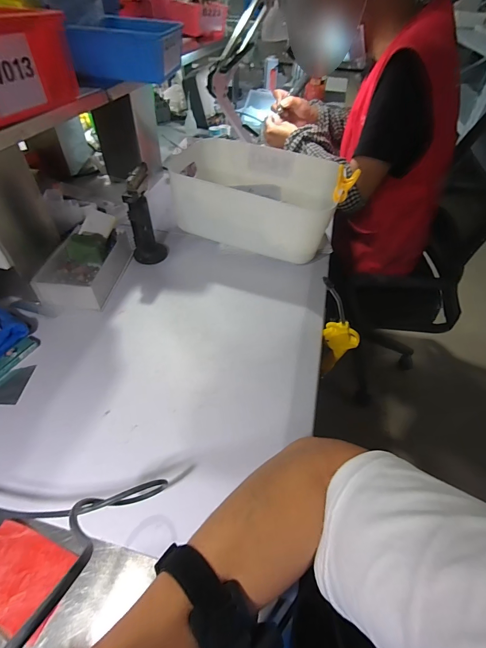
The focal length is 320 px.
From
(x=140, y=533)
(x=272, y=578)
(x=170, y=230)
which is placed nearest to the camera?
(x=272, y=578)

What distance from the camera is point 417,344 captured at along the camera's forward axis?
1485 mm

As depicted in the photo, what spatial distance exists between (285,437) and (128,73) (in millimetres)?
614

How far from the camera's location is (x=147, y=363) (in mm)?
426

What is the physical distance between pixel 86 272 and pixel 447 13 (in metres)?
0.855

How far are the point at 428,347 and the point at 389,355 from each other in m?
0.219

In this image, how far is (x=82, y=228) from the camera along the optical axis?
21.17 inches

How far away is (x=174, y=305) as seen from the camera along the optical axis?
50.0 cm

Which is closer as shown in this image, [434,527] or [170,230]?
[434,527]

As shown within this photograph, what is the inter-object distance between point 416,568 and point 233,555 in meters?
0.116

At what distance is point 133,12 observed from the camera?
0.940 metres

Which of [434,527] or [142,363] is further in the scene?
[142,363]

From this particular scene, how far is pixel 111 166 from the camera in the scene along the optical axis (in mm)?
734

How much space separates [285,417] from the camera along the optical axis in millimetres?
384

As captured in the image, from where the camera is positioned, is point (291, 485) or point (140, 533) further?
point (140, 533)

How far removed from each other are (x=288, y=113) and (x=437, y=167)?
0.453 m

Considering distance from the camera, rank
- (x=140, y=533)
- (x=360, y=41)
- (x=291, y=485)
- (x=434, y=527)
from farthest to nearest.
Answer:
(x=360, y=41), (x=140, y=533), (x=291, y=485), (x=434, y=527)

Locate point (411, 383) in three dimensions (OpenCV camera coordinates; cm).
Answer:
(70.7, 24.7, 132.8)

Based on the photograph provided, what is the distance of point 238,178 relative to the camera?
2.264 feet

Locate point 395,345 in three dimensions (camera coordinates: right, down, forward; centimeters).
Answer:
(68.1, 9.4, 142.0)

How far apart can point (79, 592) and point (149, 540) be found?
0.066 metres

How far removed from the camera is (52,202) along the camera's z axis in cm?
52.0

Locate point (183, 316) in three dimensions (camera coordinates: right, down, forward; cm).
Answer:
(-9.1, -1.2, 48.4)
